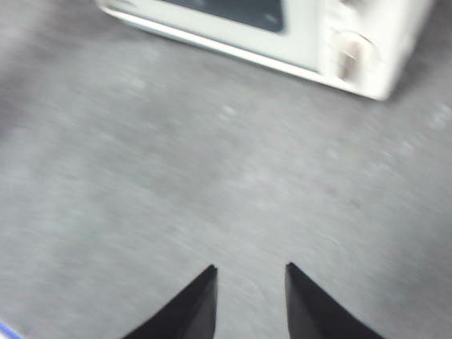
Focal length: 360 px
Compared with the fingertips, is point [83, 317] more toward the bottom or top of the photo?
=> Bottom.
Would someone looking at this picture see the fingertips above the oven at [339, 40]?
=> No.
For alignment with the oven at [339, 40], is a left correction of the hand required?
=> No.
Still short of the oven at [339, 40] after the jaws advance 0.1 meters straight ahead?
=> Yes.
